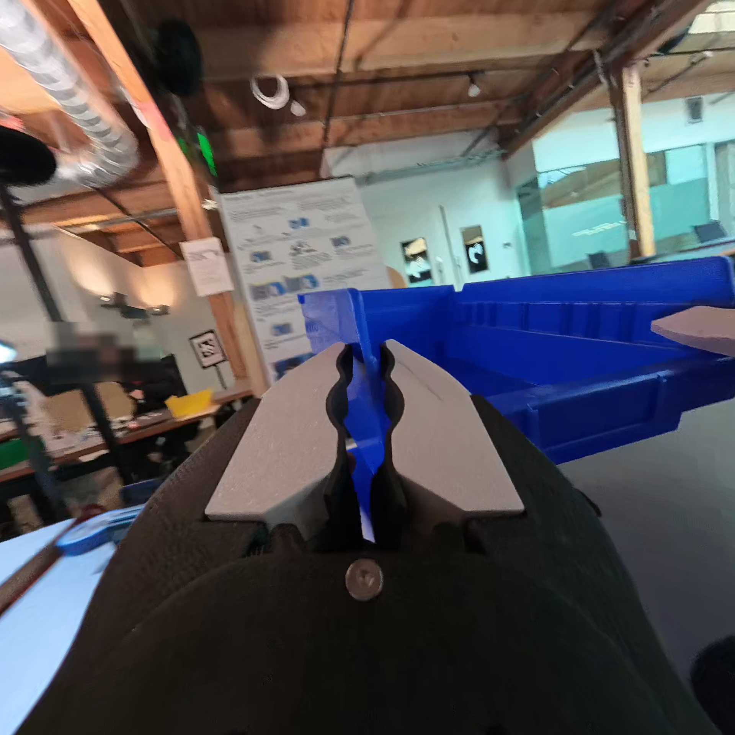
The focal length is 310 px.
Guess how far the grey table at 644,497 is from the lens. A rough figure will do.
About 0.4 metres
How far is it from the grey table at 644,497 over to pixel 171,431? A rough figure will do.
About 1.9 metres
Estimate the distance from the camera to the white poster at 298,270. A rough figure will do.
About 0.6 metres
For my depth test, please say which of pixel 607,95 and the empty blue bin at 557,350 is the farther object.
Pixel 607,95
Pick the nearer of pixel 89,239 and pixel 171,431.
Pixel 171,431
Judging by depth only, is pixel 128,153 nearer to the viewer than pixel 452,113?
Yes
